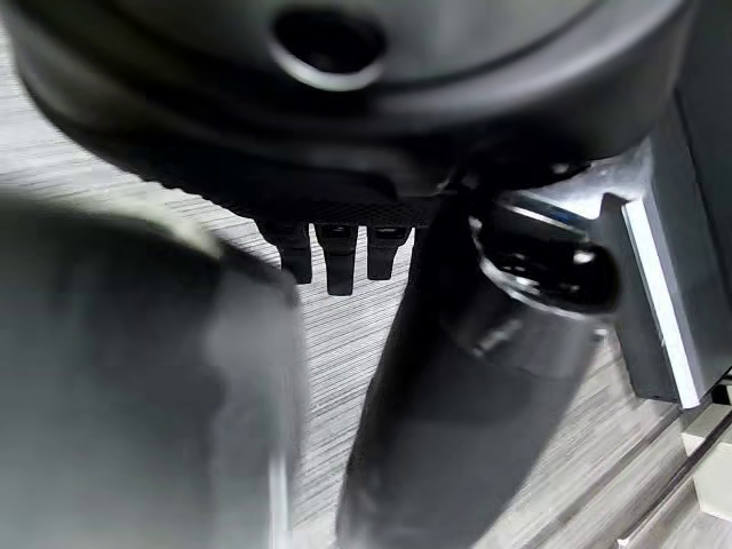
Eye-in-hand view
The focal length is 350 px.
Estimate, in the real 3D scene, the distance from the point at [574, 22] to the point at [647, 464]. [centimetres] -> 134
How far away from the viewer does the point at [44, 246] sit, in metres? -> 0.10
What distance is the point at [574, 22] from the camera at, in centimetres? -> 4
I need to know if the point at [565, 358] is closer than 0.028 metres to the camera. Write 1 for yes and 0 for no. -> 0
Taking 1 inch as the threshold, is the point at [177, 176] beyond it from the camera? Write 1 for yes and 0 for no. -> 1
